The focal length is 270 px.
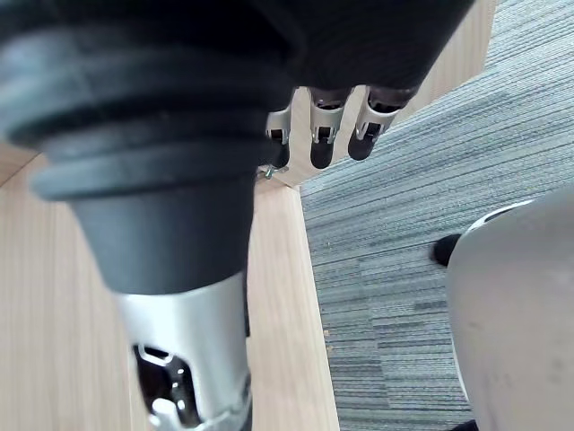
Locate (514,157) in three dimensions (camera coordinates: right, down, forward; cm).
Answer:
(44.1, -13.0, 50.0)

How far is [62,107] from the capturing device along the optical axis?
45 mm

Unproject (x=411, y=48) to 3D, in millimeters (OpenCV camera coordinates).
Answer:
(30, -41, 61)

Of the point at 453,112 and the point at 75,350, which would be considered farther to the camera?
the point at 453,112

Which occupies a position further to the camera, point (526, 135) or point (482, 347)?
point (526, 135)

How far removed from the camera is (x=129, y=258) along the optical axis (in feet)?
0.181

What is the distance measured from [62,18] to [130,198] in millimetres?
29

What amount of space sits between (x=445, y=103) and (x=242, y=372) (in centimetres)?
68.3

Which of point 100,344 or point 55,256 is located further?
point 55,256

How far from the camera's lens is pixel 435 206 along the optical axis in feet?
1.837

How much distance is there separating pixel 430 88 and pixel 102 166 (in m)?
0.640

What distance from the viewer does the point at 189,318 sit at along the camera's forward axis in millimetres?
59

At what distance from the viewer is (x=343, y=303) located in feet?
2.079

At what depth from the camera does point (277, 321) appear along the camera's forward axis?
2.038 ft

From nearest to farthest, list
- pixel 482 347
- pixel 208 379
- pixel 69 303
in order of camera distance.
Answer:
pixel 208 379 < pixel 482 347 < pixel 69 303

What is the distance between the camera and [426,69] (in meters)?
0.075

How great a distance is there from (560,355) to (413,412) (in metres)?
0.554

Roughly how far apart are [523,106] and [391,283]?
421 mm

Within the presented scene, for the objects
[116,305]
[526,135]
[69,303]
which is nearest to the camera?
[116,305]

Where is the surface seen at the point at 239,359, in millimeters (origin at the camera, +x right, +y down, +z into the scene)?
(-11, 35, 72)

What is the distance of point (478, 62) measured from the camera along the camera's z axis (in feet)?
1.636

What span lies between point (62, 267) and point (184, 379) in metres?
0.401

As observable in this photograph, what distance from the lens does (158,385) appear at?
0.207 ft
